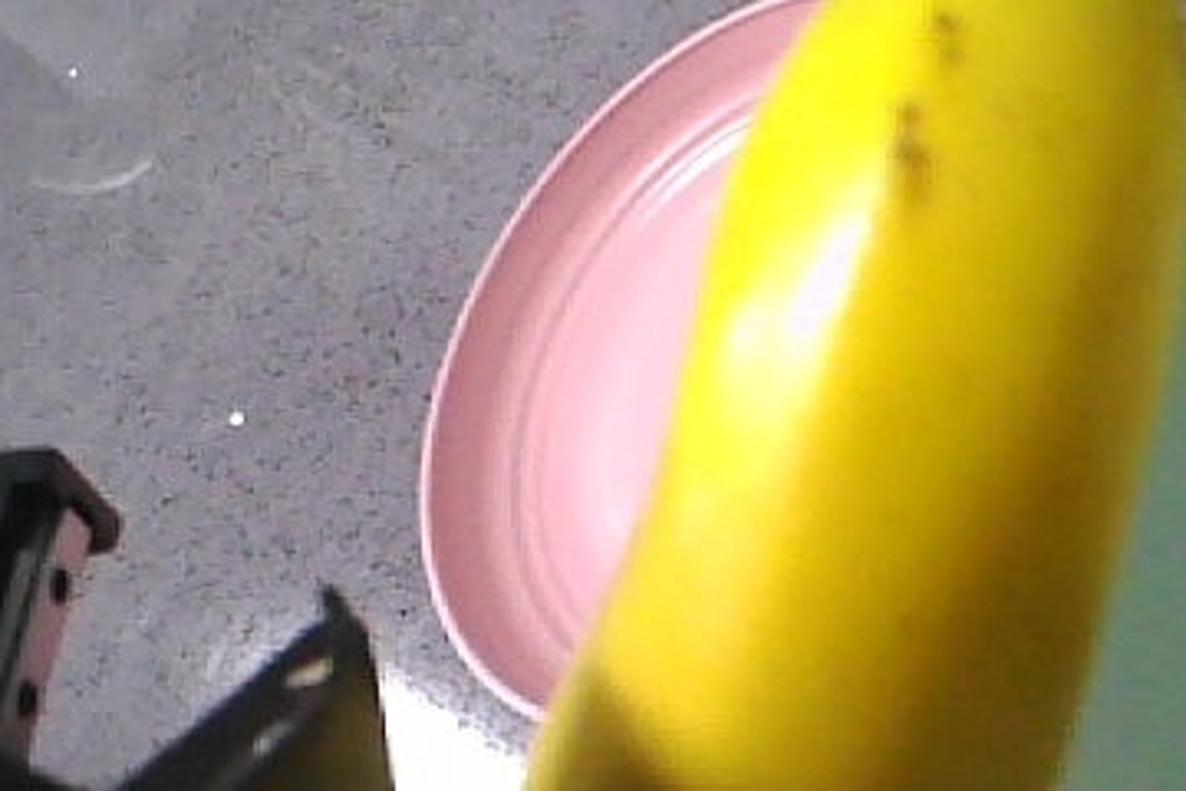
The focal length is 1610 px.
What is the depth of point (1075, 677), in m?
0.105
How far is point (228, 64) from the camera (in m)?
0.708
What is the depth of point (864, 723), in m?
0.098
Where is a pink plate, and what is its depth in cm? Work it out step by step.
Position in the image: (555, 390)
Edges: (462, 654), (682, 43)
Apparent size = sqrt((682 - 462)**2 + (654 - 43)**2) = 649 px
True size ~ 17.3 cm
Distance = focal length * true size / apparent size = 1610 * 17.3 / 649 = 42.9 cm
